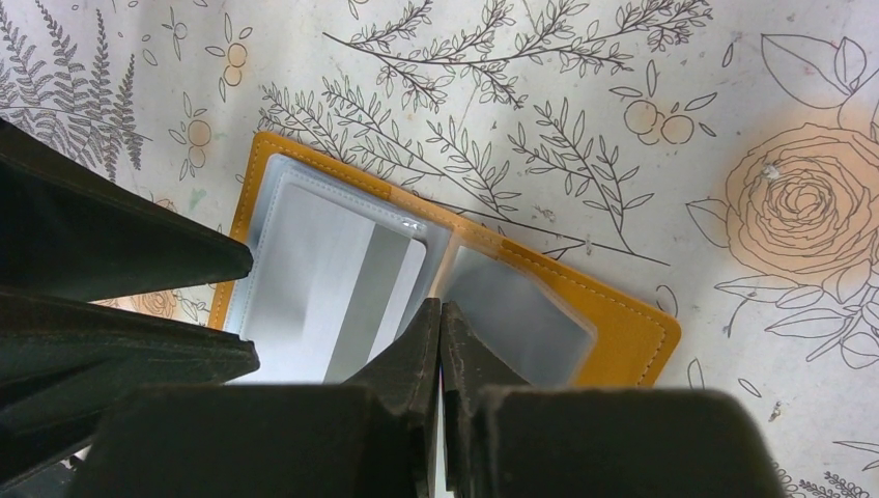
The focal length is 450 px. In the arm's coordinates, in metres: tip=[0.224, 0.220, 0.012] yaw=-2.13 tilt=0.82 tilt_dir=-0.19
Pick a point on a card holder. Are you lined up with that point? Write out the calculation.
Card holder: at (361, 249)
Going straight down, the gripper lands at: (449, 304)
Offset right in the image ≈ -0.030 m
Offset up in the image ≈ 0.019 m
Image right, in the arm's axes = (cos(yaw), sin(yaw)) = (cos(-2.13), sin(-2.13)) = (-0.531, -0.848)
Image up, in the arm's axes = (-sin(yaw), cos(yaw)) = (0.848, -0.531)
Move = offset right * image right + offset up * image up = -0.030 * (-0.531, -0.848) + 0.019 * (0.848, -0.531) = (0.032, 0.015) m
Goal = tip + move = (0.224, 0.220) + (0.032, 0.015) = (0.256, 0.235) m
Length of the move = sqrt(0.032^2 + 0.015^2) = 0.035 m
Lined up (within 0.02 m)? 0.035 >= 0.02, so no
